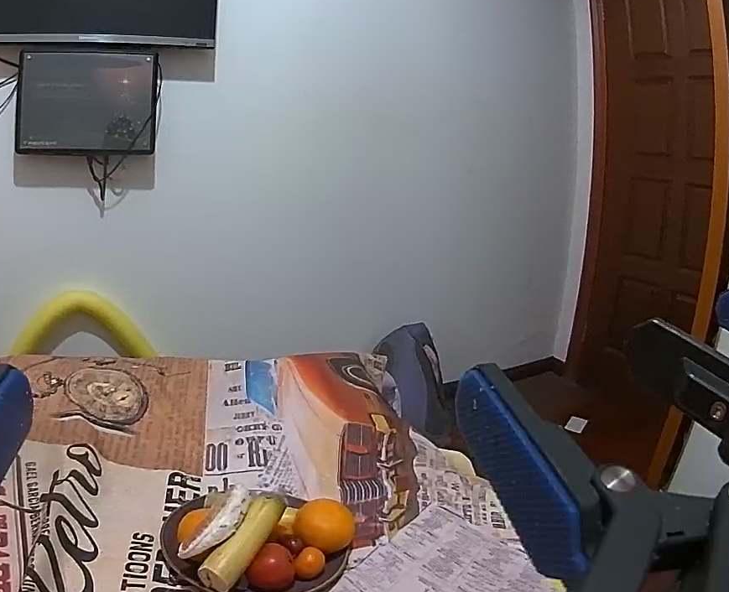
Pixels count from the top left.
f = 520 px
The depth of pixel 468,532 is fifty-six centimetres.
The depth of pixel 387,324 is one hundred ninety centimetres.
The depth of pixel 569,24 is two hundred five centimetres.
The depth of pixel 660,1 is one hundred sixty-six centimetres.
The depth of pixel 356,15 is one hundred fifty-three centimetres.
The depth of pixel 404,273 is one hundred eighty-eight centimetres.
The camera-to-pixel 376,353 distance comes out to one hundred seventy-eight centimetres.
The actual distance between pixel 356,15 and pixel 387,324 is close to one hundred nine centimetres.
